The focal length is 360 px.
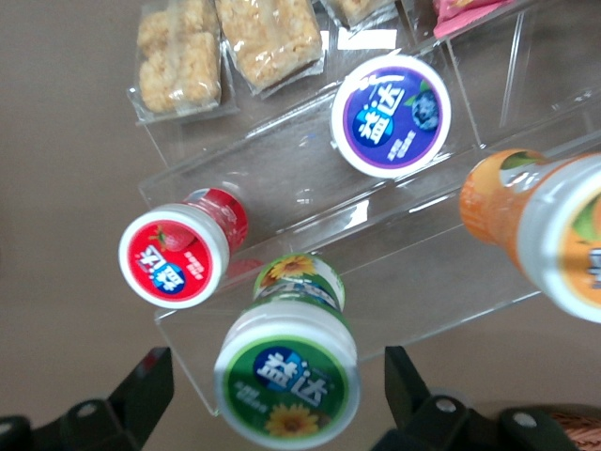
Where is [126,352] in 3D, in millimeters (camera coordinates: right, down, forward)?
(-198, 141, 399)

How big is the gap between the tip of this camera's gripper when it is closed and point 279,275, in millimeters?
38

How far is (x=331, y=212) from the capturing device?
0.34 metres

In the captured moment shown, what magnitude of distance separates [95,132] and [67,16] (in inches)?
4.01

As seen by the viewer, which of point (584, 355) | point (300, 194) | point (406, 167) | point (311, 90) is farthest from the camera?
point (584, 355)

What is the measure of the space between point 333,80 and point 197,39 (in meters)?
0.12

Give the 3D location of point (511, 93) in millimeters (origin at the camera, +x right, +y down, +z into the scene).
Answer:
(181, -116, 314)

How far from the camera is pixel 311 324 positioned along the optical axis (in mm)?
128

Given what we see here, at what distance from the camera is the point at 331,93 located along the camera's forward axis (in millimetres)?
316

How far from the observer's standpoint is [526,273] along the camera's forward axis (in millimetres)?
128

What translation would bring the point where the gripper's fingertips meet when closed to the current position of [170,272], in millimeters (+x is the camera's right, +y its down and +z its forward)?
(-60, -29, 34)

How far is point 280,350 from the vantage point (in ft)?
0.41

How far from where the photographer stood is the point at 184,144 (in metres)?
0.34

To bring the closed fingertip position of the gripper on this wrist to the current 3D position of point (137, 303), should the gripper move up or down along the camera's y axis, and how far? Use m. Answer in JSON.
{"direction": "down", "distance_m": 0.030}

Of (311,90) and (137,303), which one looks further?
(137,303)

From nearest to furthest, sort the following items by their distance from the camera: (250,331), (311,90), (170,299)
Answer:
(250,331), (170,299), (311,90)

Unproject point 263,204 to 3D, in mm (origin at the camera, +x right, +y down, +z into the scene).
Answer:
(-39, -21, 345)

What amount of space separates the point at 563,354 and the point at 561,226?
34.8cm

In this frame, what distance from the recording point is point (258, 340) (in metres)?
0.13

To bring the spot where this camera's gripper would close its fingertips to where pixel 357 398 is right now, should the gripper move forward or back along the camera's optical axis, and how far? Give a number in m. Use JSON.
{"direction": "back", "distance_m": 0.024}

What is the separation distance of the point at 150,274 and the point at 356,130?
0.13 metres

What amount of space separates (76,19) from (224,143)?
170 mm

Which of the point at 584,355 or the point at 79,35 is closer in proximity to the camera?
the point at 79,35

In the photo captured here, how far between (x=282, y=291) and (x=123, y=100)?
28.2cm

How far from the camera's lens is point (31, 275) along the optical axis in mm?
382

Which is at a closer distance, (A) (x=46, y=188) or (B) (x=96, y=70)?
(B) (x=96, y=70)

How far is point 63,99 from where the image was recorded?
338 mm
